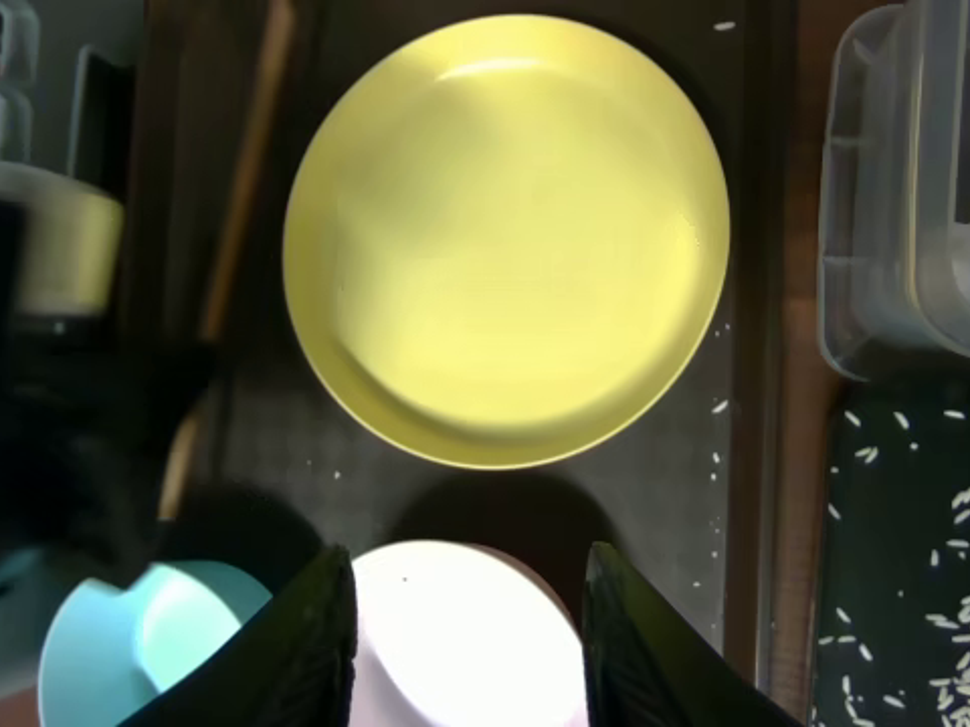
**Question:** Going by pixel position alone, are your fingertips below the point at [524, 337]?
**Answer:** yes

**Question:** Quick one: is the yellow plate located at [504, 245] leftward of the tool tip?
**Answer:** no

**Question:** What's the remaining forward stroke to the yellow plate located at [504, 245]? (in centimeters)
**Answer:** 20.5 cm

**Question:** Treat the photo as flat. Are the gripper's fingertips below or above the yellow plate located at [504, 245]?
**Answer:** below

